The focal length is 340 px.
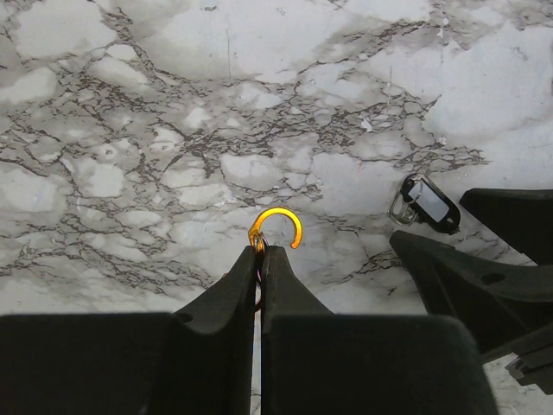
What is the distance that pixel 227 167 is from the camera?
217mm

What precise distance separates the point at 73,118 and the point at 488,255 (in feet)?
0.949

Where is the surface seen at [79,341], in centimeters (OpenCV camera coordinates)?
(-1.9, 1.2, 3.1)

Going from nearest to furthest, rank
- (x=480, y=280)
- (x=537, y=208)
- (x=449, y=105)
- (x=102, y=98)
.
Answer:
(x=480, y=280)
(x=537, y=208)
(x=102, y=98)
(x=449, y=105)

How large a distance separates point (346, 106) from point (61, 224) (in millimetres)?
195

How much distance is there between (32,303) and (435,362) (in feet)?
0.794

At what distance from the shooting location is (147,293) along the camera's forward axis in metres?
0.211

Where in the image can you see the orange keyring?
(276, 212)

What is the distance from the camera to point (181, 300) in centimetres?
21.3

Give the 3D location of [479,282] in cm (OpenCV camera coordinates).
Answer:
(8.8, 3.1, 14.9)

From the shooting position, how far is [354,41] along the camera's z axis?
228 mm

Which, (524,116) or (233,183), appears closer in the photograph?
(233,183)

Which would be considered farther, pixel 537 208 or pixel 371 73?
pixel 371 73

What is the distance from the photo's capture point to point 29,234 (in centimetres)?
20.4

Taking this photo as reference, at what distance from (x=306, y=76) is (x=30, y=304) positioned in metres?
0.224

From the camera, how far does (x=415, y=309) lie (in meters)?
0.229

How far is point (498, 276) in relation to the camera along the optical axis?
145 millimetres

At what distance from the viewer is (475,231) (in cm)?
23.5
